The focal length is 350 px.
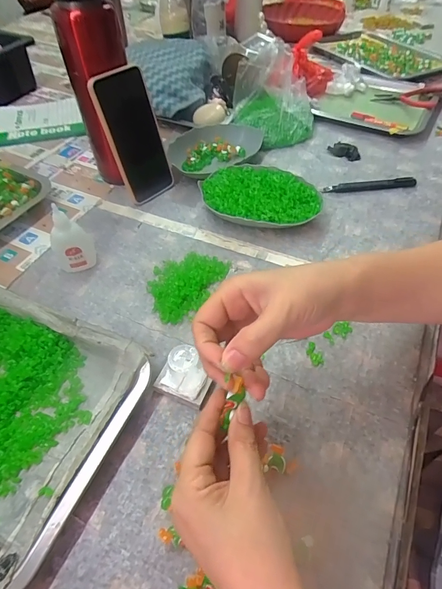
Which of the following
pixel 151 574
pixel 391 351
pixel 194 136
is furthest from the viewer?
pixel 194 136

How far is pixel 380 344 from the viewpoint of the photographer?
366 mm

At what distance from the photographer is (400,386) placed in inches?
13.42

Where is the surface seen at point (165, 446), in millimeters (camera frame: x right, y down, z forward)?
(-49, 134, 312)

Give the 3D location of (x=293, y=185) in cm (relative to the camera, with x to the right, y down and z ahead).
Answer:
(10.0, -15.0, 48.9)

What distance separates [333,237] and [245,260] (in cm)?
12.6

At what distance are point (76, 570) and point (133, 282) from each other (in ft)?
0.900

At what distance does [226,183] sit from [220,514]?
1.315 feet

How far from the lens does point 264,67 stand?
58.3cm

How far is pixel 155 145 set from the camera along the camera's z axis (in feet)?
1.649

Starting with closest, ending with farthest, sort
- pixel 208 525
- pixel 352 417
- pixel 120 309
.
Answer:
pixel 208 525 → pixel 352 417 → pixel 120 309

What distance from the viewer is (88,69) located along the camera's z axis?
431 mm

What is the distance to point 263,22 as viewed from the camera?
0.851 meters

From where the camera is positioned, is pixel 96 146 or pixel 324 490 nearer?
pixel 324 490

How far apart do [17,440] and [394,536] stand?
0.315m

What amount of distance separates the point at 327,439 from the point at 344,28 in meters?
1.165

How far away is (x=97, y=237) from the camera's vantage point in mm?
478

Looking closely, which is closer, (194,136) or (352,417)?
(352,417)

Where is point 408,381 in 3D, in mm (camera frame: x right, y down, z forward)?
(182, 85, 344)

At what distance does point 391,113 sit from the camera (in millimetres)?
670

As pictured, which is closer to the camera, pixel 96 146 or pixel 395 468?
pixel 395 468

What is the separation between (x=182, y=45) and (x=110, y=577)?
0.805 m

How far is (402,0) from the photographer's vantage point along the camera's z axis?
3.684 ft
